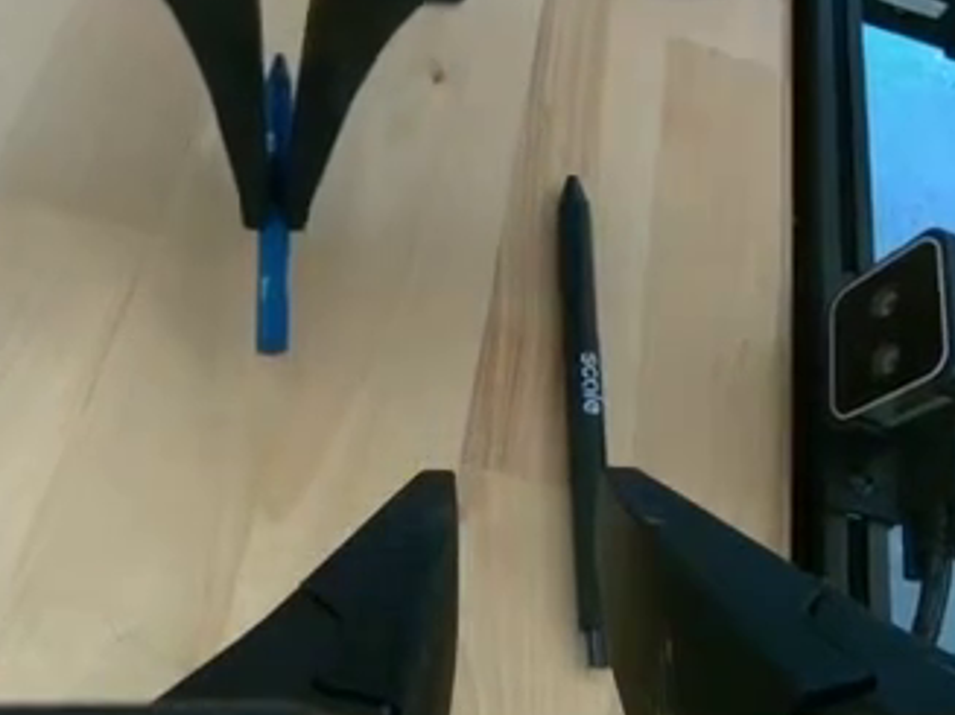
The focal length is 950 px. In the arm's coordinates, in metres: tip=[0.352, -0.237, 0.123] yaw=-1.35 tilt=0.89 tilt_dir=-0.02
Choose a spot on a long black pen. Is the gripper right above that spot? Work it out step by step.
Long black pen: pixel (579, 412)
Spot straight below the gripper: (327, 705)
Gap right in the image ≈ 0.064 m
Gap up in the image ≈ 0.077 m
Image right, in the arm's axes = (cos(yaw), sin(yaw)) = (cos(-1.35), sin(-1.35)) = (0.219, -0.976)
Image up, in the arm's axes = (-sin(yaw), cos(yaw)) = (0.976, 0.219)
Move = gap right × image right + gap up × image up = 0.064 × (0.219, -0.976) + 0.077 × (0.976, 0.219) = (0.089, -0.046) m
Target = tip + move = (0.352, -0.237) + (0.089, -0.046) = (0.441, -0.283) m
Distance to move = √(0.089² + (-0.046)²) = 0.100 m
Lined up (within 0.02 m)? 0.100 ≥ 0.02, so no
